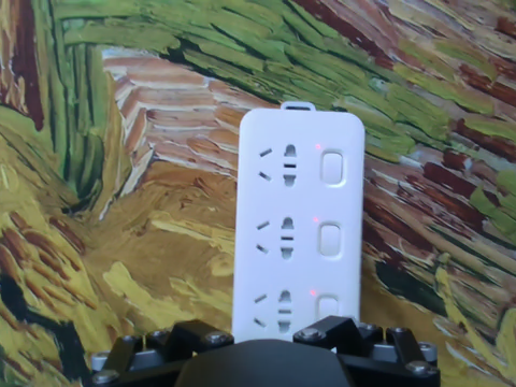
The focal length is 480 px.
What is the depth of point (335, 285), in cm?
28.0
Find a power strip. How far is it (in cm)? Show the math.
Location: (301, 168)
Endpoints: (237, 220), (360, 224)
Size in pixels = √((360 - 237)² + (224 - 220)²) = 123 px
True size ≈ 7.1 cm
Depth = focal length · true size / size in pixels = 480 · 7.1 / 123 = 27.7 cm
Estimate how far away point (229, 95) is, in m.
0.303
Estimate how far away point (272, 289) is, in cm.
27.8
